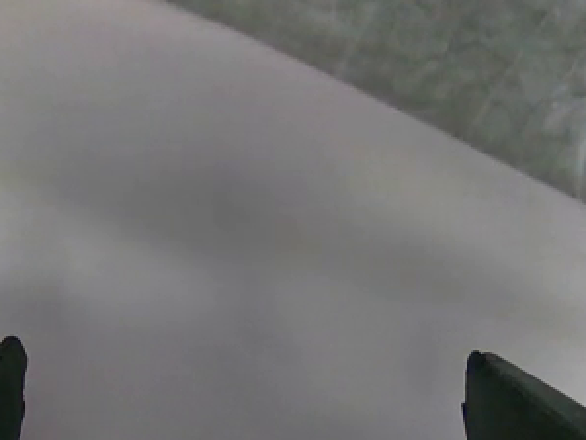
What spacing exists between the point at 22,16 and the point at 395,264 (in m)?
0.105

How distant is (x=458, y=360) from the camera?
202mm

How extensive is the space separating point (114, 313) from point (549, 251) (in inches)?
4.50

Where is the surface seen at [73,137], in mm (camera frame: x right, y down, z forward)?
(-49, -18, 172)

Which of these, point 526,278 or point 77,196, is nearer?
point 77,196

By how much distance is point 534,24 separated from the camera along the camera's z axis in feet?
0.641

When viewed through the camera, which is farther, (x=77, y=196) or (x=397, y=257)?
(x=397, y=257)

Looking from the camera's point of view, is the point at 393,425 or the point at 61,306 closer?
the point at 61,306

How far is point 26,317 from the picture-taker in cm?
17.5

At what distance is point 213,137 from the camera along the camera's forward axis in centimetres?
18.0

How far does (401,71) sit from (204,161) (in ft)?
0.173

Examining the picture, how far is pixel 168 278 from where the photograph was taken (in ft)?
0.595

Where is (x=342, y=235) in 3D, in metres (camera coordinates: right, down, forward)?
(0.012, 0.004, 0.190)

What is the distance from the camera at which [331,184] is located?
18.8 centimetres

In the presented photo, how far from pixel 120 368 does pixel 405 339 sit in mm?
73

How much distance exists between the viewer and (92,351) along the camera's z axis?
17.9 cm

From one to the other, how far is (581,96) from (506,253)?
1.74 inches

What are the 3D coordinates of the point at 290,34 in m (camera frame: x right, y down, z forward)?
(-0.001, -0.043, 0.181)

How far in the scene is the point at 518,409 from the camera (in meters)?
0.116

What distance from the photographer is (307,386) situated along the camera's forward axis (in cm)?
19.3

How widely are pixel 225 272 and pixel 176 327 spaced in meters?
0.018
